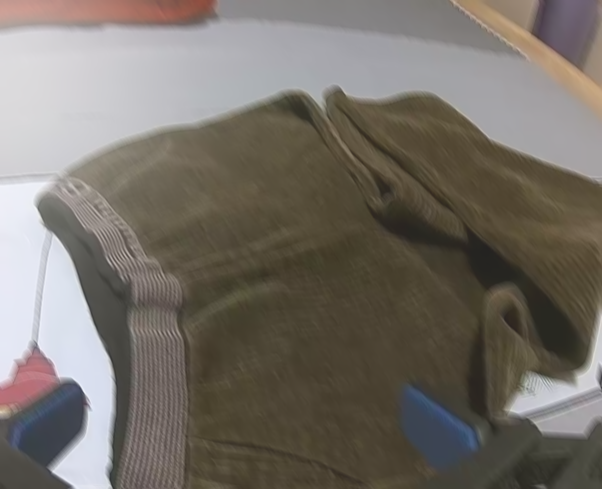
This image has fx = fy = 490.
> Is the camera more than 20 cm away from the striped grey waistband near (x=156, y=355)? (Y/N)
Y
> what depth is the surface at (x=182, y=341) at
31.5 cm
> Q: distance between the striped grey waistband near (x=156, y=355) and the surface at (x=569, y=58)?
153.4 cm
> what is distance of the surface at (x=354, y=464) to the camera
28.1 cm
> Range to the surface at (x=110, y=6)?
74.9 cm
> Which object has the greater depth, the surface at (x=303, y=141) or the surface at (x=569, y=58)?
the surface at (x=569, y=58)
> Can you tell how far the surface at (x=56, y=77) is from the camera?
59.9 cm
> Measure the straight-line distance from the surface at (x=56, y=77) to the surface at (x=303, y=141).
37.2 cm
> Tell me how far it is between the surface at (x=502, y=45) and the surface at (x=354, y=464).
120.7 cm
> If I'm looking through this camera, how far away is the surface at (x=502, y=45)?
114.9 cm
